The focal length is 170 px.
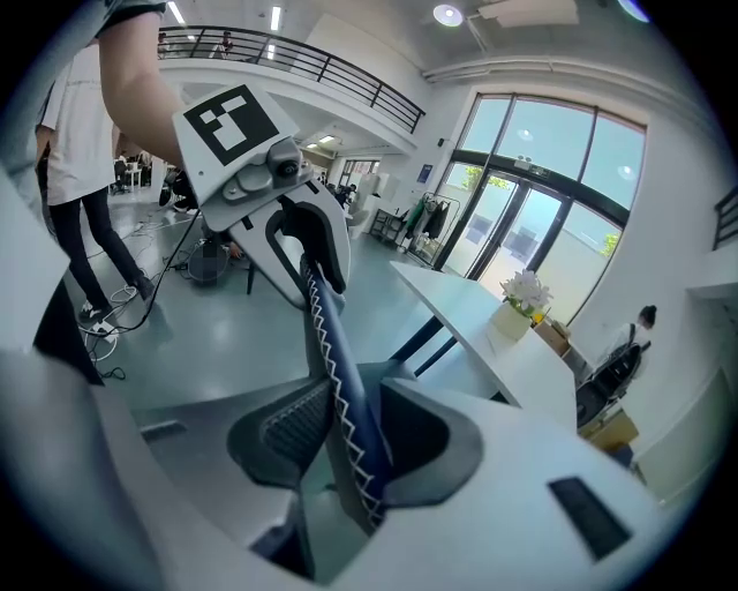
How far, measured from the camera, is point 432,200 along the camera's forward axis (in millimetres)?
3117

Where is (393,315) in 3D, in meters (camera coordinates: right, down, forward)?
(0.329, 0.224, 1.772)

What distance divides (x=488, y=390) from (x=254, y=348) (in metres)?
1.974

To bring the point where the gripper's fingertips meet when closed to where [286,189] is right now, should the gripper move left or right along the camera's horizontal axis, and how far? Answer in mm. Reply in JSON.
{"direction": "left", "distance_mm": 58}

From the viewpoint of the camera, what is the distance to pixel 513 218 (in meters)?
2.303

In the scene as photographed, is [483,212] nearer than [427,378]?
No

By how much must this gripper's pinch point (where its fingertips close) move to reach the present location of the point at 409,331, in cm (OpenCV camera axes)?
(47.4, 31.6, 153.3)

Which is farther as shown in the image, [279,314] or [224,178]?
[279,314]

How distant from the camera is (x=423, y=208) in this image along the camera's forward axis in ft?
10.806

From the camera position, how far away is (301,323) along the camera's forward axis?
49.41 inches

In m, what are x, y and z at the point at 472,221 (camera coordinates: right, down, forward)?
(2.164, -1.434, 2.934)

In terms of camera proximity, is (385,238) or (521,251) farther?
(385,238)

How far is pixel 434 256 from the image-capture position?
11.865 feet

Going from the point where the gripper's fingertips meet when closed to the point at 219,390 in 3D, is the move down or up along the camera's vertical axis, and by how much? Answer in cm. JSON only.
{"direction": "down", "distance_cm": 44.3}

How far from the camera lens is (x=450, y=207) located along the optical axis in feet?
10.236

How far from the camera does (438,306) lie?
1.391ft

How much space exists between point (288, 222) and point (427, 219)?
361.6 cm

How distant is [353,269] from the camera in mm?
2326

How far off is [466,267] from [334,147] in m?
5.416

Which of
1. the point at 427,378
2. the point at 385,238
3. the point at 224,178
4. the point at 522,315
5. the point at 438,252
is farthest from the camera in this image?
the point at 385,238

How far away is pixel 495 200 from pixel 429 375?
3319mm

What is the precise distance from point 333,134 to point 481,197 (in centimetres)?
415.2

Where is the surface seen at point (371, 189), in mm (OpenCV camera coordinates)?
(271, -2840, 4322)

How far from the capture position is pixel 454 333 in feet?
1.164

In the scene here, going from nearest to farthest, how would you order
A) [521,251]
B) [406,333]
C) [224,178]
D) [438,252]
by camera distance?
[224,178]
[406,333]
[521,251]
[438,252]

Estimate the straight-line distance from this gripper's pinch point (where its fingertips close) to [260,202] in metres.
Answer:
0.148

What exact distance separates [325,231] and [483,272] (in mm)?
3524
